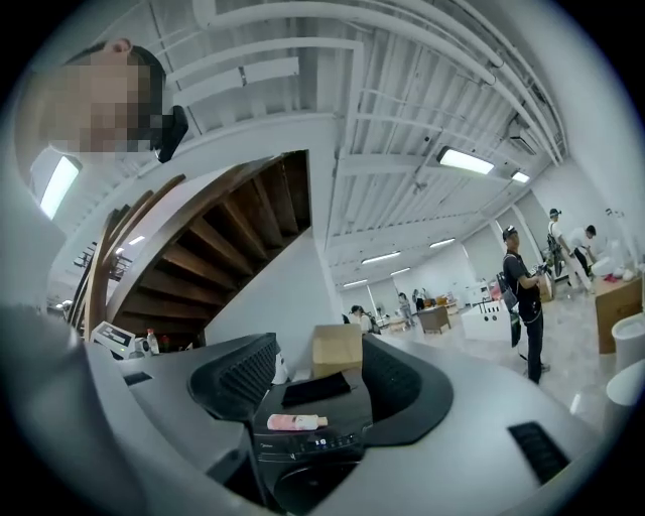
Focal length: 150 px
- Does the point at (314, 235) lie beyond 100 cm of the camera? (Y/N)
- Y
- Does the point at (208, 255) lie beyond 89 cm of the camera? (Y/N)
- Y
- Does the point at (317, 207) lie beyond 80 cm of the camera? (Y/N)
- Y
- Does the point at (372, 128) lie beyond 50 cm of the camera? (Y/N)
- Y
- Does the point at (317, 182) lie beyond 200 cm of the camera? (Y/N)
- N
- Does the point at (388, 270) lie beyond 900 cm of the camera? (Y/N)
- N
